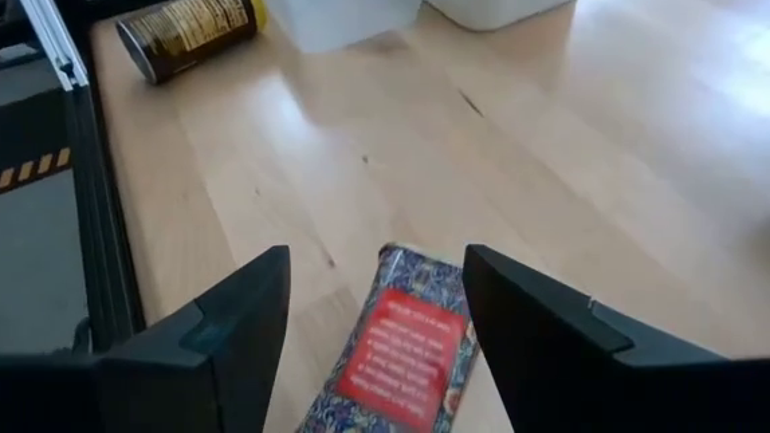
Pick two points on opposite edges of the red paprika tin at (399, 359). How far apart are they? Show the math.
True size ≈ 3.7 cm
Edges: (348, 336), (463, 389)
Apparent size = √((463 − 348)² + (389 − 336)²) = 127 px
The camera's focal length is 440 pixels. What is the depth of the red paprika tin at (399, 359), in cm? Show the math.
Distance from the camera = focal length × true size / apparent size = 440 × 3.7 / 127 = 12.8 cm
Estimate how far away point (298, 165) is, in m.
0.28
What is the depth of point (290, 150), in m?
0.29
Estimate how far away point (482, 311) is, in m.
0.10
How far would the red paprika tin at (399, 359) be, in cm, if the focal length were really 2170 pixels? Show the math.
Distance from the camera = focal length × true size / apparent size = 2170 × 3.7 / 127 = 63.2 cm
